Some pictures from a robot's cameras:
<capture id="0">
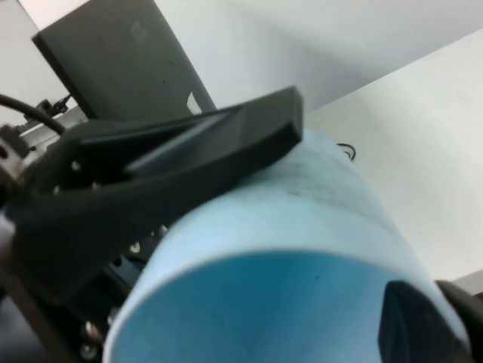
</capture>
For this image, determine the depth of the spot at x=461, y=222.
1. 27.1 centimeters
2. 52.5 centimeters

2. 52.5 centimeters

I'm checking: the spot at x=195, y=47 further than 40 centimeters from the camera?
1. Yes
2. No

1. Yes

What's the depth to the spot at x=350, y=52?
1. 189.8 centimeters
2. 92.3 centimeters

2. 92.3 centimeters

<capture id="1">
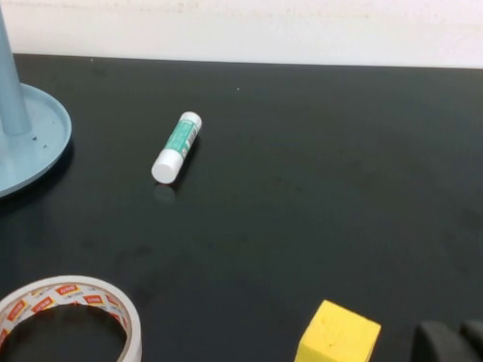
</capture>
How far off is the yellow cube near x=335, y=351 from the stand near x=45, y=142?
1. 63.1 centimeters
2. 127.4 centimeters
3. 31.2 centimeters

3. 31.2 centimeters

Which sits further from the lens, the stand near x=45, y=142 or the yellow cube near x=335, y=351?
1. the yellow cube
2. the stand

2. the stand

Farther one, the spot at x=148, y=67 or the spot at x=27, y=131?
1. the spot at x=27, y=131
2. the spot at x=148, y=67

2. the spot at x=148, y=67

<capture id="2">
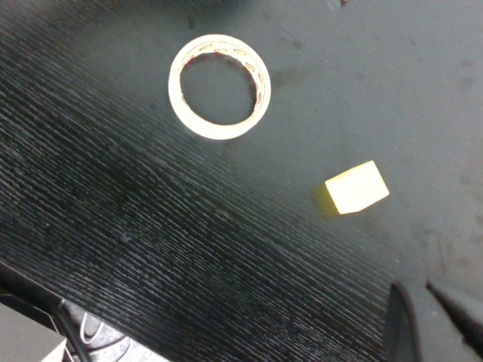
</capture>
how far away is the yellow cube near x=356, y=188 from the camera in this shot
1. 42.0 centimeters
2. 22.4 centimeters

1. 42.0 centimeters

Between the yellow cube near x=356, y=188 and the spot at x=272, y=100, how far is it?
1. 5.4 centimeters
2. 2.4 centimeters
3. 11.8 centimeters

3. 11.8 centimeters

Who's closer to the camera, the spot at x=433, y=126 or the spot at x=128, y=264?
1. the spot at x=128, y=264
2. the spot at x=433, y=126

1. the spot at x=128, y=264

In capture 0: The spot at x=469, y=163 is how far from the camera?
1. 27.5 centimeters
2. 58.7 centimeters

2. 58.7 centimeters

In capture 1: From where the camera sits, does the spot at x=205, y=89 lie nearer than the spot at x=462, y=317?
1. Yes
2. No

2. No

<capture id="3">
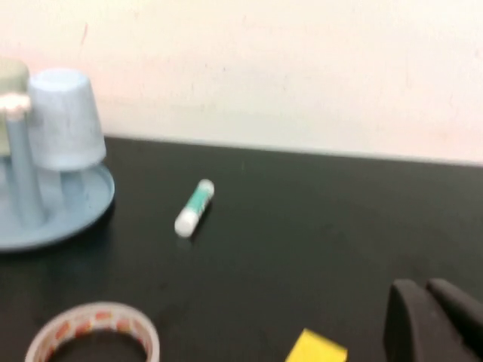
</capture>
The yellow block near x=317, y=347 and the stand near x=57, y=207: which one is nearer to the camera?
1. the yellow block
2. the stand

1. the yellow block

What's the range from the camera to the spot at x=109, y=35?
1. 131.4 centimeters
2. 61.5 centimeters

2. 61.5 centimeters

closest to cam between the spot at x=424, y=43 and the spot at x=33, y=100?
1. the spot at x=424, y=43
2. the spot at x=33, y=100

2. the spot at x=33, y=100

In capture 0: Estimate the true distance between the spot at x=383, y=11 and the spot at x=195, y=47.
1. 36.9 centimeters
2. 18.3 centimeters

1. 36.9 centimeters

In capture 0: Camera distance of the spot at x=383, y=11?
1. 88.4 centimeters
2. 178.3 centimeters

1. 88.4 centimeters

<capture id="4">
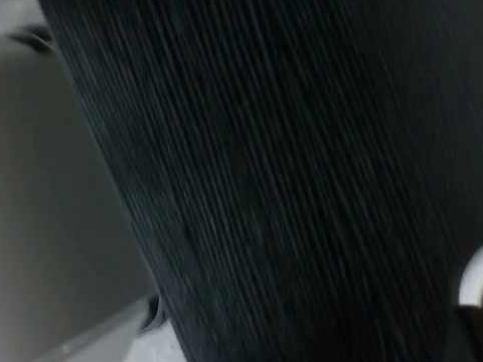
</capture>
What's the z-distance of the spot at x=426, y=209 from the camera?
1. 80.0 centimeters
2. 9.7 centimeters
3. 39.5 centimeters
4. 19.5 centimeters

3. 39.5 centimeters

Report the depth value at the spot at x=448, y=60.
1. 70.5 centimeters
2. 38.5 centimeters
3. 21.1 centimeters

2. 38.5 centimeters

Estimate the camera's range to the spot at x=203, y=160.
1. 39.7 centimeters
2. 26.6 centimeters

1. 39.7 centimeters

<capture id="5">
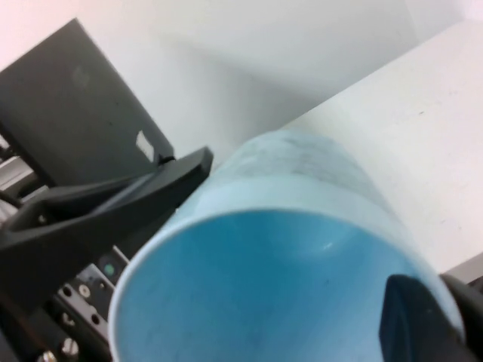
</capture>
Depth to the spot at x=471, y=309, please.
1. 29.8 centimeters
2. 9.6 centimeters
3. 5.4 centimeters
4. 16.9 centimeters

2. 9.6 centimeters

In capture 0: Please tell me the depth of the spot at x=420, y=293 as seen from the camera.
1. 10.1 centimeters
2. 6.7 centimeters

1. 10.1 centimeters

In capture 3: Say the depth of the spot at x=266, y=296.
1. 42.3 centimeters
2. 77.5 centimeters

1. 42.3 centimeters

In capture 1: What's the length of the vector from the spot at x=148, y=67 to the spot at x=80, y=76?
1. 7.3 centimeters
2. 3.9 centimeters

1. 7.3 centimeters

